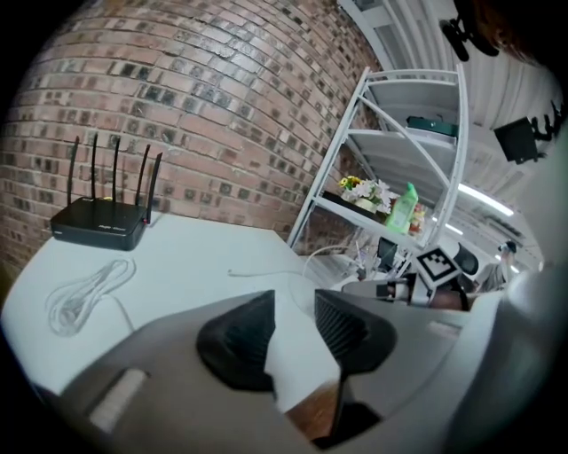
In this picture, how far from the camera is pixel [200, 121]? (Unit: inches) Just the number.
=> 12.9
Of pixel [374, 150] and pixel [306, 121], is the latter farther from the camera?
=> Nope
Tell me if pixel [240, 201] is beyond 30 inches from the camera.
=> Nope
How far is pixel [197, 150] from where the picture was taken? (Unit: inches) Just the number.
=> 14.6
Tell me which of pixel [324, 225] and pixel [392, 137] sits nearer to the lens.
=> pixel [392, 137]
